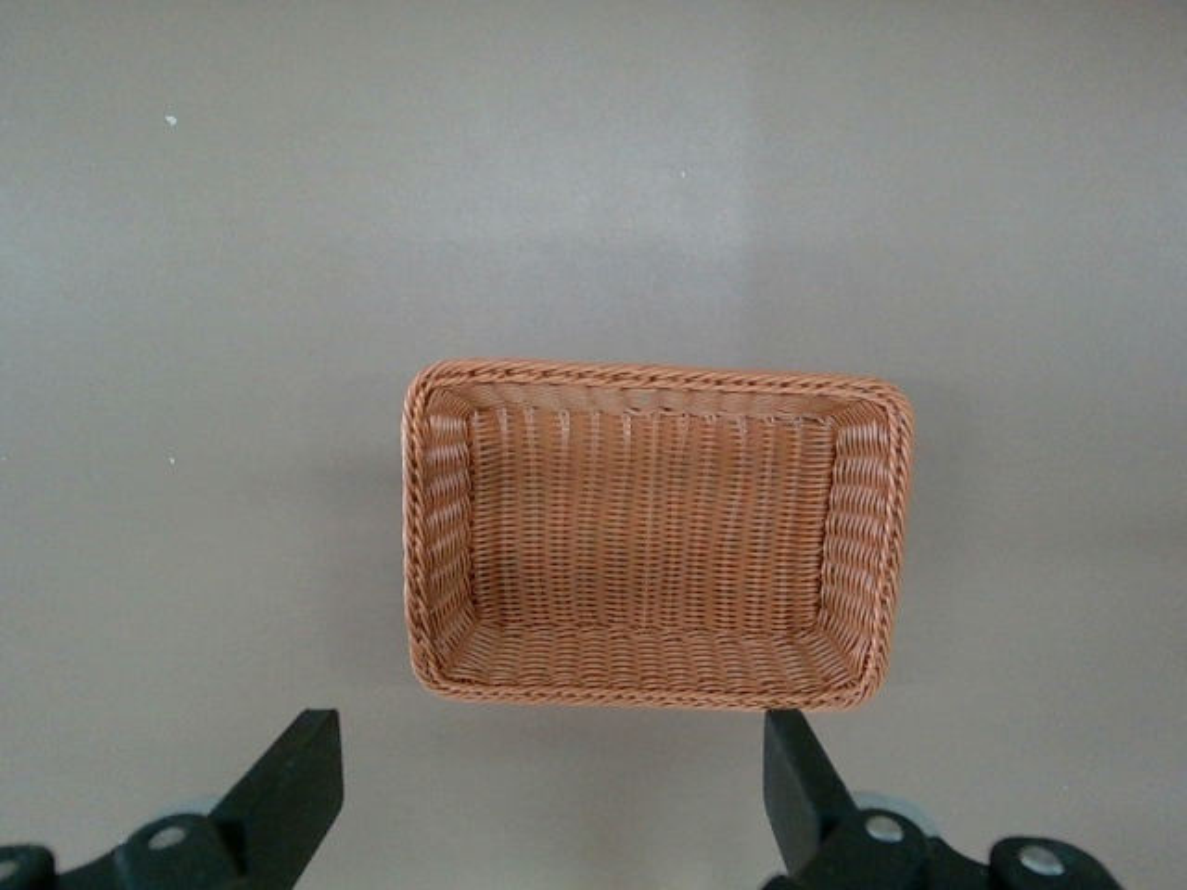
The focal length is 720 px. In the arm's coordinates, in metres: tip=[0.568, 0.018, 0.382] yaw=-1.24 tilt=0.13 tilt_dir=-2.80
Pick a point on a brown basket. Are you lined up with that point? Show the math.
Brown basket: at (633, 533)
Where the gripper would land: (584, 429)
Error right in the picture ≈ 0.035 m
Error up in the picture ≈ -0.081 m
Picture right, in the arm's axes = (cos(yaw), sin(yaw)) = (cos(-1.24), sin(-1.24)) = (0.325, -0.946)
Picture up, in the arm's axes = (-sin(yaw), cos(yaw)) = (0.946, 0.325)
Move = error right × picture right + error up × picture up = 0.035 × (0.325, -0.946) + (-0.081) × (0.946, 0.325) = (-0.065, -0.059) m
Goal = tip + move = (0.568, 0.018) + (-0.065, -0.059) = (0.503, -0.041) m
Distance to move = √((-0.065)² + (-0.059)²) = 0.088 m
Lined up (within 0.02 m)? 0.088 ≥ 0.02, so no
